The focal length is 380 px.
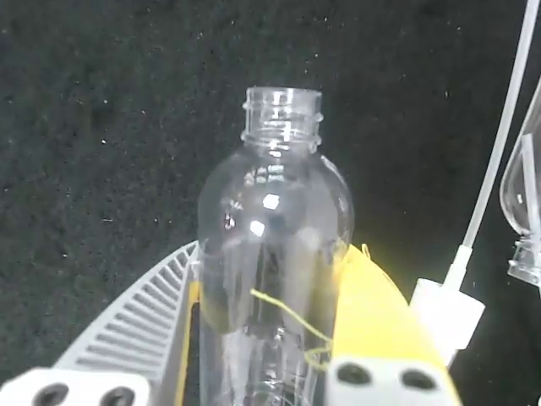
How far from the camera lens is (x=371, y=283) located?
107 mm

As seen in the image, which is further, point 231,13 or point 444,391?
point 231,13

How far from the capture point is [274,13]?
0.477 ft

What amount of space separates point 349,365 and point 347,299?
25 millimetres

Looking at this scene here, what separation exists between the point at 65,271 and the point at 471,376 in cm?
16.4

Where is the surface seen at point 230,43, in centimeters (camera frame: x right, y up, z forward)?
(-1.1, 5.8, 14.6)

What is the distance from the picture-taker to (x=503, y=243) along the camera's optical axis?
0.490 ft

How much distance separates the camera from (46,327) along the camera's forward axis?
5.87 inches

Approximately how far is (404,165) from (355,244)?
36mm

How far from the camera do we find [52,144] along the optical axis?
146mm

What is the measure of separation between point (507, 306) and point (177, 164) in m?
0.140

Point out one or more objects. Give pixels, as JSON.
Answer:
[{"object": "uncapped bottle", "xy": [275, 194]}]

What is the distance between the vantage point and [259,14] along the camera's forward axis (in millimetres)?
145

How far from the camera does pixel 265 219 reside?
0.315ft

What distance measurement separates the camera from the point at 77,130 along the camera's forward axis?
146mm

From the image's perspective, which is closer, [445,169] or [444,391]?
[444,391]

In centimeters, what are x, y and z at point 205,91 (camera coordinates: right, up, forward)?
(-2.1, 4.0, 14.6)
